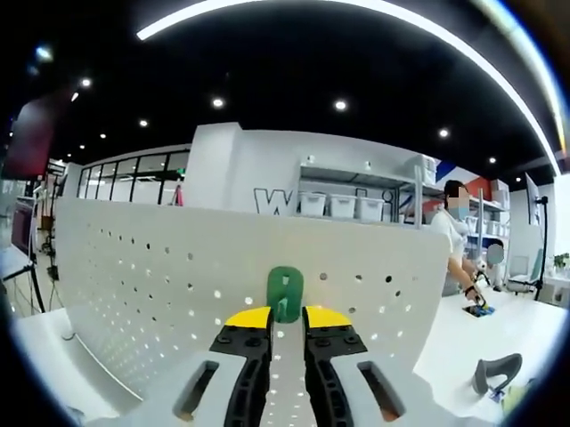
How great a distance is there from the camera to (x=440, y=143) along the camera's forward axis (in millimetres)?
2359

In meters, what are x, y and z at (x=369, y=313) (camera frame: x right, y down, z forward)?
(0.063, 0.072, 0.122)

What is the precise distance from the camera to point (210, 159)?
7.962 ft

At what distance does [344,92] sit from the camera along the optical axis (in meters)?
2.03

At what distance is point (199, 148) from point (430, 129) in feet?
12.11

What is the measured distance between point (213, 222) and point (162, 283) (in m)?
0.08

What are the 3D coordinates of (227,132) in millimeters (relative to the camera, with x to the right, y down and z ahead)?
(-876, -1269, 2438)

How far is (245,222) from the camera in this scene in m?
0.13

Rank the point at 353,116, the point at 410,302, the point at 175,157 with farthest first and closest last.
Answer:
the point at 175,157 > the point at 353,116 > the point at 410,302

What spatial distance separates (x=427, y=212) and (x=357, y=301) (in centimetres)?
307.1

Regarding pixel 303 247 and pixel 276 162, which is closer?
pixel 303 247

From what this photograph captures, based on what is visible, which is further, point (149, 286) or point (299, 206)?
point (299, 206)

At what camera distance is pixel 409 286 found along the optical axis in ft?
0.40

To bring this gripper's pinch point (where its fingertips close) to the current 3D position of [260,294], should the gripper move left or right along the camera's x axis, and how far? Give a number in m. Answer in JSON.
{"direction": "left", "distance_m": 0.031}

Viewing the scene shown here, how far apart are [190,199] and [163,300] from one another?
103.40 inches

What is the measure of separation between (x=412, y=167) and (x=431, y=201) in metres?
0.74

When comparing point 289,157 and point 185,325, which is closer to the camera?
point 185,325

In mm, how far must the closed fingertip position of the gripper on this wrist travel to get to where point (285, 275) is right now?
21

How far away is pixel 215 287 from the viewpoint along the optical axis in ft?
0.43

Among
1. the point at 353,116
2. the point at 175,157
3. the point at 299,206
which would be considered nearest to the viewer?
the point at 299,206

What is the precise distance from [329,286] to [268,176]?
2.60 meters

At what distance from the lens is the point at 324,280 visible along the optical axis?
0.415ft

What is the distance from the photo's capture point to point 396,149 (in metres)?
2.56

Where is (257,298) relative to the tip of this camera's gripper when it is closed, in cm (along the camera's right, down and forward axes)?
(-3.3, 0.3, 0.2)

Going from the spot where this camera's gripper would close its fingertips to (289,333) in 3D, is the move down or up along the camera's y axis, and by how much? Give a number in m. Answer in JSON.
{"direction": "down", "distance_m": 0.032}

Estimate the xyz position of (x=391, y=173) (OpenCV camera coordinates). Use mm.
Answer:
(1595, -724, 2525)

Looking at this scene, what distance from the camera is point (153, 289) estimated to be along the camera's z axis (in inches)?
5.39
